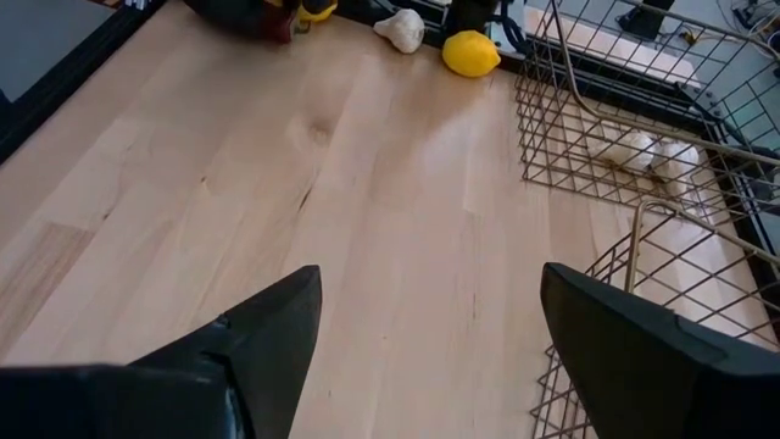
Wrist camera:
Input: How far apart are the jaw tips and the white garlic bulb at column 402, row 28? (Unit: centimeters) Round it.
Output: 45
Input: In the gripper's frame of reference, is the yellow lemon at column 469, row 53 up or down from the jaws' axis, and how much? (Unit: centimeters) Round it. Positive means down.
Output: -8
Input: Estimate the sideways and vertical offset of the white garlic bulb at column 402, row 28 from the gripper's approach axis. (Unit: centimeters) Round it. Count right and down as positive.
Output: [1, -11]
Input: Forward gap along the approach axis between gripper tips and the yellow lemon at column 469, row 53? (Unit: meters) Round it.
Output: 0.42
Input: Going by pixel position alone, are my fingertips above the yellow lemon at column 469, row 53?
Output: no
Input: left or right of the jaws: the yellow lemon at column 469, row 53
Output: right
